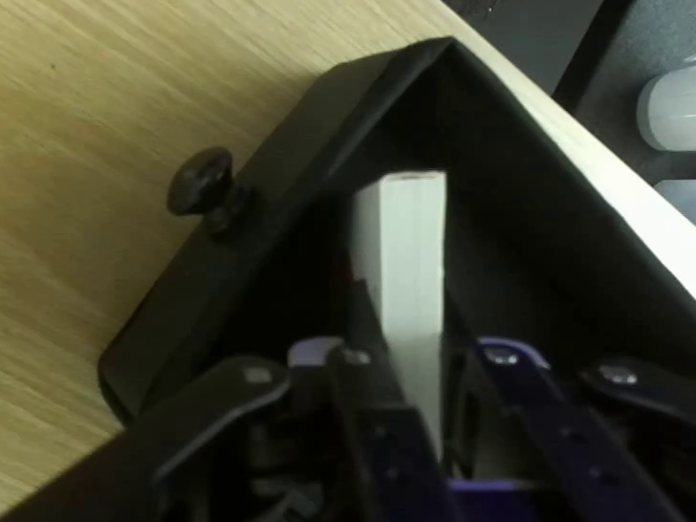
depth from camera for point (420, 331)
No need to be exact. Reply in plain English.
Somewhere near 149 mm.
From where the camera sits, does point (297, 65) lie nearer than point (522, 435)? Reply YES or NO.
NO
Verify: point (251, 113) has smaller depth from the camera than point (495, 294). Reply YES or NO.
YES
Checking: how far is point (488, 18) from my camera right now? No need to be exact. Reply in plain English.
Maybe 847 mm.
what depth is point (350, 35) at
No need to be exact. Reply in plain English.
I'd say 250 mm.
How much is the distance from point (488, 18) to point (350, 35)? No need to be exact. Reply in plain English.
Roughly 652 mm.
